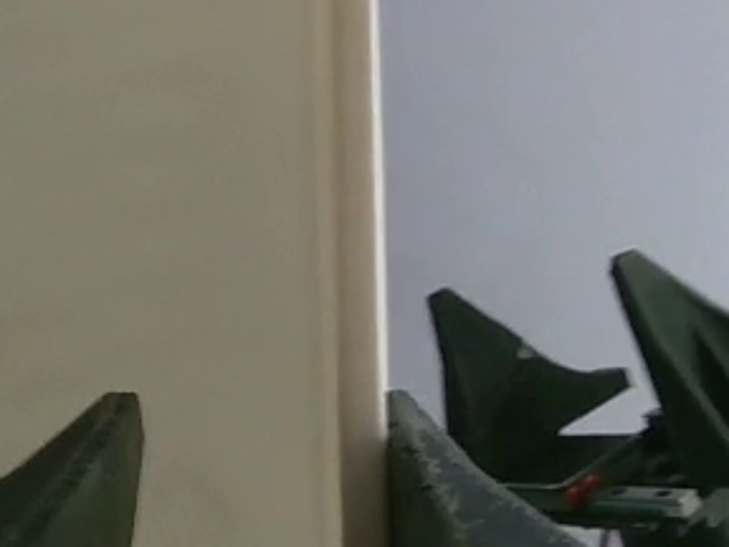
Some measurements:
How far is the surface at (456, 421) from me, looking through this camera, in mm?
That's 404 mm.
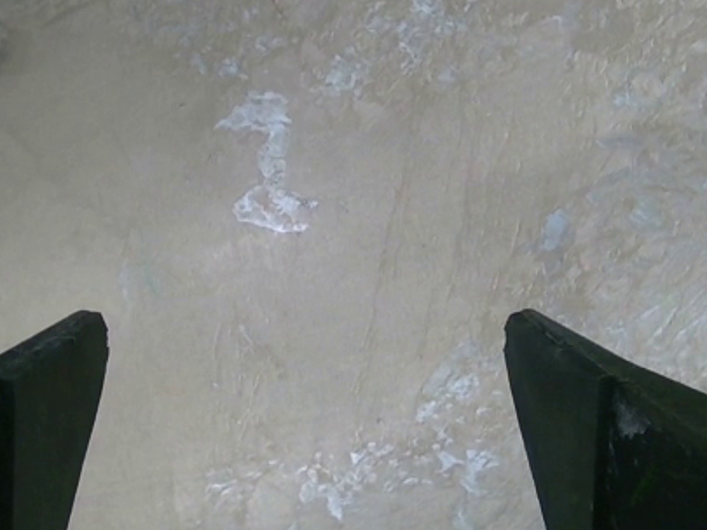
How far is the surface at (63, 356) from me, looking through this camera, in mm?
That's 121 mm.
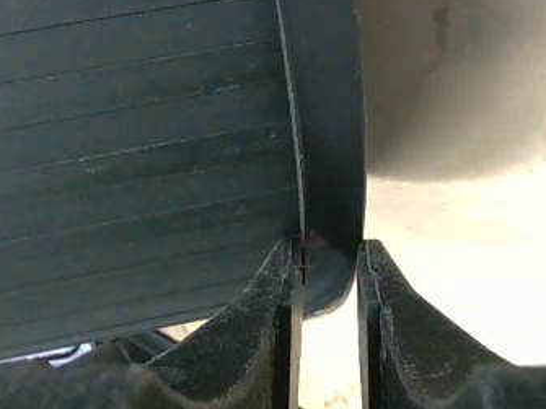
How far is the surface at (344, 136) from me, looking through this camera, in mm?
That's 128 mm.
